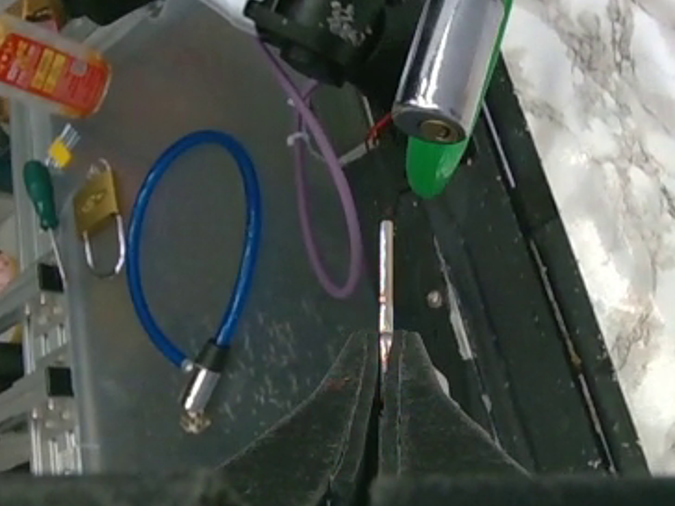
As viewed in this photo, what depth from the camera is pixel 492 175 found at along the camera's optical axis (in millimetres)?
501

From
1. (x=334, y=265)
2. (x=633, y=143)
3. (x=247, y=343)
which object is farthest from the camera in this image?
(x=247, y=343)

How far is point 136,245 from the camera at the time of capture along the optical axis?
736 mm

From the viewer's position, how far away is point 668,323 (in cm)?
40.6

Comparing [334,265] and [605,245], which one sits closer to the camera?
[605,245]

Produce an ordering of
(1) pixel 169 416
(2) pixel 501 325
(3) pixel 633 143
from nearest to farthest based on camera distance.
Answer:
(3) pixel 633 143
(2) pixel 501 325
(1) pixel 169 416

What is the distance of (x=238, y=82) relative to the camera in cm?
68.6

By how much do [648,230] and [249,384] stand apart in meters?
0.343

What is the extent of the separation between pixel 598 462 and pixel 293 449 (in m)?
0.384

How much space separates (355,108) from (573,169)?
0.652 ft

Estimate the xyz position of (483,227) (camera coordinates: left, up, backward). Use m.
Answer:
(-0.101, 0.018, -0.498)

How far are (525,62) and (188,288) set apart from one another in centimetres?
36.1

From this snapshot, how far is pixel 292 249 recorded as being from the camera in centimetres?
60.6

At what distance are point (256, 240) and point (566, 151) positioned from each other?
27.5 centimetres

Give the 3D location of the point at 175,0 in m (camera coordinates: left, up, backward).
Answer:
(0.167, 0.262, -0.775)

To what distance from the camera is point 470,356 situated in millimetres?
485

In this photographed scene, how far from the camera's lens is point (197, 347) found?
25.86 inches

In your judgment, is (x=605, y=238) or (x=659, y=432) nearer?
(x=659, y=432)

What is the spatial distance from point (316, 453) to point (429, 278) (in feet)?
1.428

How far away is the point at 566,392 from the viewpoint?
0.440 metres

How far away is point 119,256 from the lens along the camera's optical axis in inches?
29.43

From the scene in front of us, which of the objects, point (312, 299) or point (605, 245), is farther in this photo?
point (312, 299)

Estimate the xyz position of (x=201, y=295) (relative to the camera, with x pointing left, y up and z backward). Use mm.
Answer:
(120, -38, -666)
